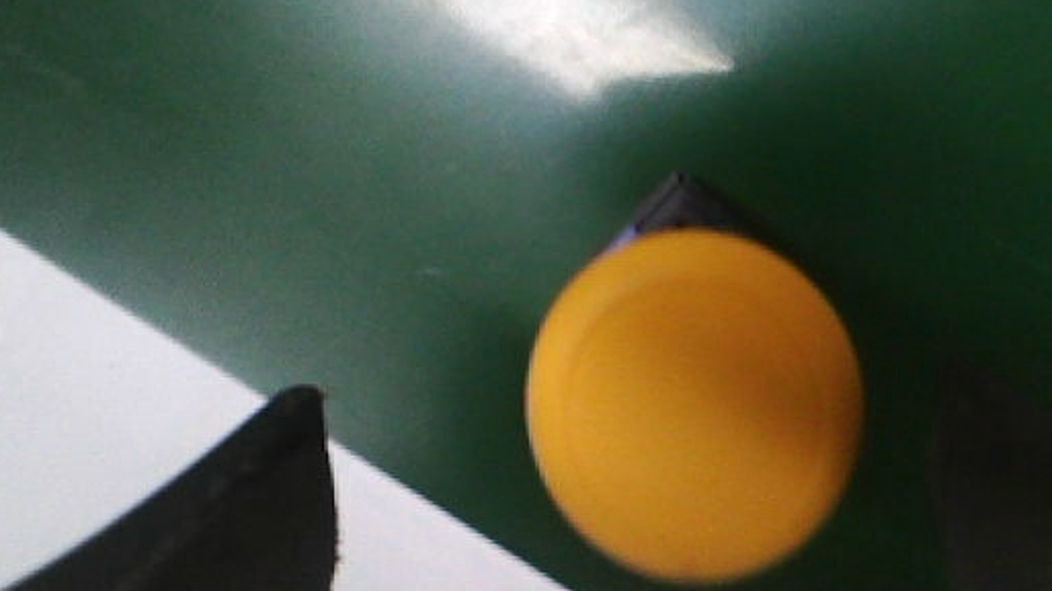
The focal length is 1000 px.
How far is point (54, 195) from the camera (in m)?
0.190
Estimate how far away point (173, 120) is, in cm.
18.7
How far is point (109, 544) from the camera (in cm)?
8.2
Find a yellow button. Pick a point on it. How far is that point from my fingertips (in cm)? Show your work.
Where the fingertips would meet: pixel (642, 454), depth ≈ 11.7 cm
Yellow button: pixel (696, 392), depth ≈ 10.8 cm
Ahead = object depth - fingertip depth = 10.8 - 11.7 = -0.9 cm
Right of the fingertips ≈ 0.6 cm
Down from the fingertips ≈ -0.9 cm
Total distance = sqrt(ahead^2 + right^2 + down^2) = sqrt((-0.9)^2 + 0.6^2 + (-0.9)^2) = 1.4 cm
